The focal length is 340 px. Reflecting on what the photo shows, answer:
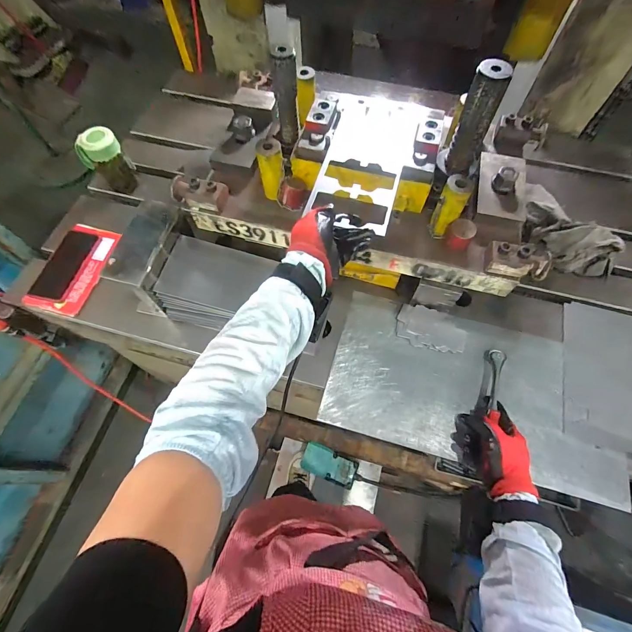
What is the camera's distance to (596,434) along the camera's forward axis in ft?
1.84

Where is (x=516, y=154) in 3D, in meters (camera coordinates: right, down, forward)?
(0.401, -0.322, 0.663)

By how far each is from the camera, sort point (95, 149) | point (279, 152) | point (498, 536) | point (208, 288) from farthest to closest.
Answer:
point (95, 149) → point (208, 288) → point (279, 152) → point (498, 536)

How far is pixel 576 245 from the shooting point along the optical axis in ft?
2.13

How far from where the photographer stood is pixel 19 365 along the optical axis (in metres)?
1.09

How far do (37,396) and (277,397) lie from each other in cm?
81.6

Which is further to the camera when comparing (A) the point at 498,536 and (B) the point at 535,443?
(B) the point at 535,443

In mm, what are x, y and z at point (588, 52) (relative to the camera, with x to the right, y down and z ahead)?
(600, -578, 725)

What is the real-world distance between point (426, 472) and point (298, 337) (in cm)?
110.3

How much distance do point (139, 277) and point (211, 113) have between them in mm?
726

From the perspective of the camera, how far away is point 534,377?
59.5 cm

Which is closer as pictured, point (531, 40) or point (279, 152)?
point (531, 40)

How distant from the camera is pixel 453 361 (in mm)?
606

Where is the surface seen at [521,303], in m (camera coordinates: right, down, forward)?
(0.406, -0.024, 0.655)

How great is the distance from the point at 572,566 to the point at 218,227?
197.4cm

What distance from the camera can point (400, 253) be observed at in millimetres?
552

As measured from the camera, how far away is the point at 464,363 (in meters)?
0.61

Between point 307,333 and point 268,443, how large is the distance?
1024mm

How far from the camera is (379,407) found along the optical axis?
1.922ft

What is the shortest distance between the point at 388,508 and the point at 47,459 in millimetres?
1306

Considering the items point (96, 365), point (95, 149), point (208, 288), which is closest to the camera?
point (208, 288)

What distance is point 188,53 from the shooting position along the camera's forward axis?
3.625 feet

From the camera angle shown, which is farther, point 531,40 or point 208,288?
point 208,288
